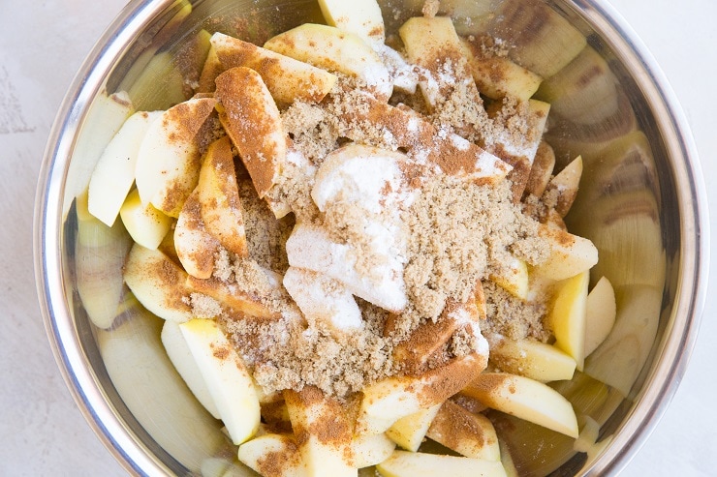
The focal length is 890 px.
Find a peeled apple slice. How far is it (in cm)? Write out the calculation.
Pixel: (224, 377)
Opposite edges: (196, 318), (251, 435)
Size in pixels = sqrt((251 - 196)^2 + (435 - 318)^2) = 129 px
True size ≈ 5.6 cm
Depth = focal length * true size / size in pixels = 890 * 5.6 / 129 = 38.6 cm
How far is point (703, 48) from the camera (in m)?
0.447
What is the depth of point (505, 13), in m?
0.407
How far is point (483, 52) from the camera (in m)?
0.421
